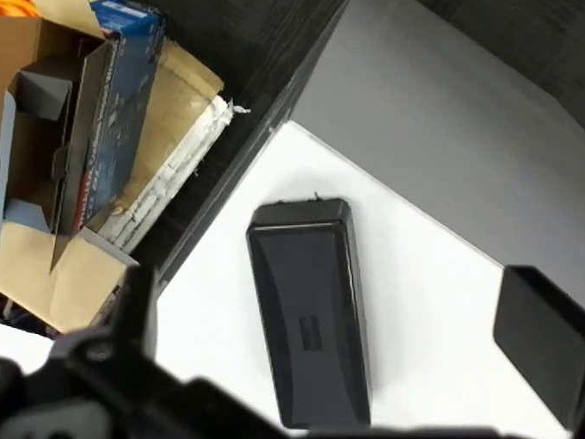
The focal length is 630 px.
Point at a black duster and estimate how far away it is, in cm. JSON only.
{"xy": [309, 311], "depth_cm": 31.3}
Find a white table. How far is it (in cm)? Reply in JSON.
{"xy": [425, 311], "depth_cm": 32.3}
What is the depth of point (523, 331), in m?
0.15
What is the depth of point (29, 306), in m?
1.12
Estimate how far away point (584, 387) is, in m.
0.12
